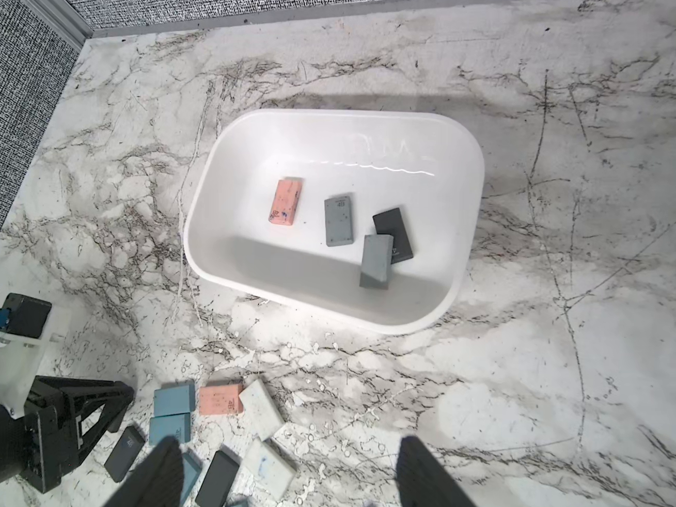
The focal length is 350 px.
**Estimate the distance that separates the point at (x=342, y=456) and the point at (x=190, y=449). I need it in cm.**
Around 15 centimeters.

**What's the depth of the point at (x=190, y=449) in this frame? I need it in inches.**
Its depth is about 13 inches.

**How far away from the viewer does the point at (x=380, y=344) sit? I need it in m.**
It's 0.31 meters away.

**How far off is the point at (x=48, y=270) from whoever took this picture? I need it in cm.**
45 centimeters, roughly.

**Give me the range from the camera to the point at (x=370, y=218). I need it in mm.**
About 345 millimeters from the camera.

